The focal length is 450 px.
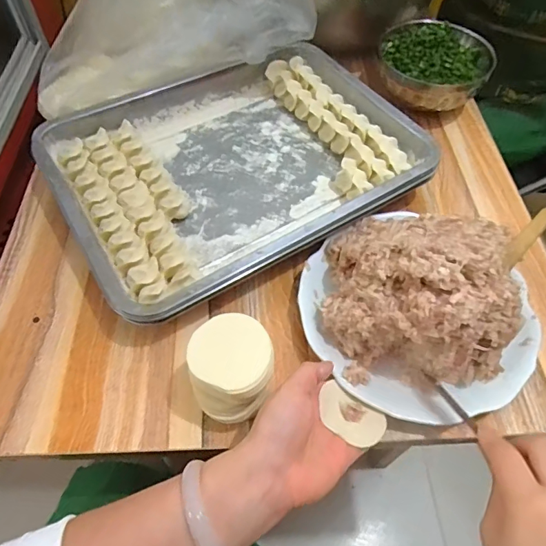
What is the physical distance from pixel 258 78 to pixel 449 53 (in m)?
0.264

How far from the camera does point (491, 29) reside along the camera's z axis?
80.6 cm

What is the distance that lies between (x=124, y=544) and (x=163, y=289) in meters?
0.203

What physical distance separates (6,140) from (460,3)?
1023mm

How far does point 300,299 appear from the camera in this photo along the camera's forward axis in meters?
0.429

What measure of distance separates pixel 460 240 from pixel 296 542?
2.777ft

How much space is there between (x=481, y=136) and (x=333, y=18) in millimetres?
268

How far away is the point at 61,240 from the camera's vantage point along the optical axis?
0.498 metres

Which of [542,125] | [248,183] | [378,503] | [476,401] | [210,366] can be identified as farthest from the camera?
[378,503]

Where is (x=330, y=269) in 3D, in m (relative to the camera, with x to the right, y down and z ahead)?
(0.058, -0.004, 0.450)

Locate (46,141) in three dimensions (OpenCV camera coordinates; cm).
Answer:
(-25.9, -15.0, 51.1)

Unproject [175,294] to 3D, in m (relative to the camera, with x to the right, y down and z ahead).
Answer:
(-0.087, 0.019, 0.399)

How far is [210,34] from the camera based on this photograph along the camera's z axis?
0.543 metres

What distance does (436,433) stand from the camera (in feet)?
1.276

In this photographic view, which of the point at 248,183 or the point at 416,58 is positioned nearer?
the point at 248,183

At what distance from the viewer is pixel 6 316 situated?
45.0 centimetres

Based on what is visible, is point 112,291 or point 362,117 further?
point 362,117

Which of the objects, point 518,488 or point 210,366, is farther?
point 210,366

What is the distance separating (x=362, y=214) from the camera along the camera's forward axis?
46.5cm

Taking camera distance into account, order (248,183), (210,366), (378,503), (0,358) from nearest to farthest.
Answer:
(210,366) → (0,358) → (248,183) → (378,503)

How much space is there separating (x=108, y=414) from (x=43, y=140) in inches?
12.66

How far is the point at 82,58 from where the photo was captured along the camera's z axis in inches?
24.11

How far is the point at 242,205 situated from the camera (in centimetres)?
50.0
